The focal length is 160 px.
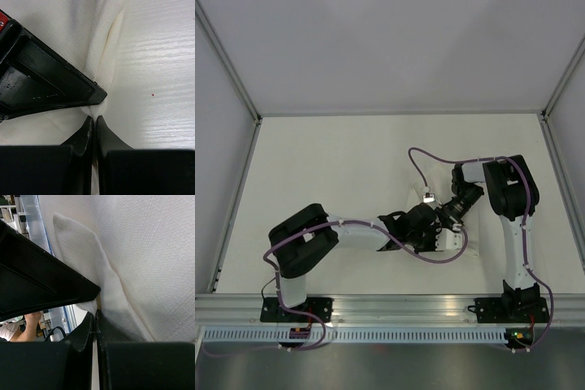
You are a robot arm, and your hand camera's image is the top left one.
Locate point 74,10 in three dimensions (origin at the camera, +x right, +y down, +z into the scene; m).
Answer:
(-0.022, -0.084, 0.153)

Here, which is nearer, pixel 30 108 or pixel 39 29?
pixel 30 108

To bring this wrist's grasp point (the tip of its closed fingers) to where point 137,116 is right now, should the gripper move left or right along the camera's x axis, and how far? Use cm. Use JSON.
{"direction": "right", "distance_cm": 4.1}

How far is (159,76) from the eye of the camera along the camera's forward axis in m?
0.14

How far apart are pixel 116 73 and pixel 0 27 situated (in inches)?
3.81

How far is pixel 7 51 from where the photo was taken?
9.7 cm

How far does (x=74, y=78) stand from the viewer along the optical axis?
0.12 m

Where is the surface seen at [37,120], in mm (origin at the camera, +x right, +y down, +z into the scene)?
(-64, 25, 171)

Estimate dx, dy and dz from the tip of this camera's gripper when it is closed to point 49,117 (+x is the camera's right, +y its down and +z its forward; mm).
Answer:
(-48, 3, 19)

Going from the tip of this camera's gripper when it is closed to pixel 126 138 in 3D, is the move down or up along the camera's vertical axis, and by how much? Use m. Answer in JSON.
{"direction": "down", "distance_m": 0.021}

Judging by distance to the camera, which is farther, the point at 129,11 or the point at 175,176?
the point at 129,11

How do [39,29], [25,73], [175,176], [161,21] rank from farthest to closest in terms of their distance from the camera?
1. [39,29]
2. [161,21]
3. [25,73]
4. [175,176]

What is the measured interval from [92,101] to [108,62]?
0.04 m

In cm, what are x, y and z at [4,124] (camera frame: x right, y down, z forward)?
(-10.6, 3.0, 17.9)

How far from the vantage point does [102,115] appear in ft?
0.51

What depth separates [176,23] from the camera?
13.6 cm

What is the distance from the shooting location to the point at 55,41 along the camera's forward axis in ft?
0.52

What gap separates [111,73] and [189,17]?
0.08m

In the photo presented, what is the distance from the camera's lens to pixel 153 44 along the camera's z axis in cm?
14.1

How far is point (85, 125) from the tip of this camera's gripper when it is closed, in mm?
35

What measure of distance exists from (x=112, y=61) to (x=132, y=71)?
2.1cm

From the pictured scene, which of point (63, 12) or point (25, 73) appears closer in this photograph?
point (25, 73)

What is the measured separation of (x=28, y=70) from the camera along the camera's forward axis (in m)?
0.11

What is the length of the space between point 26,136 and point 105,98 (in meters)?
0.10

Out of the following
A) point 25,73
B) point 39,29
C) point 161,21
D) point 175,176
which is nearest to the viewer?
point 175,176

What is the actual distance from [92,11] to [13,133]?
153 millimetres

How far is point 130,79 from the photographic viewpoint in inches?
5.81
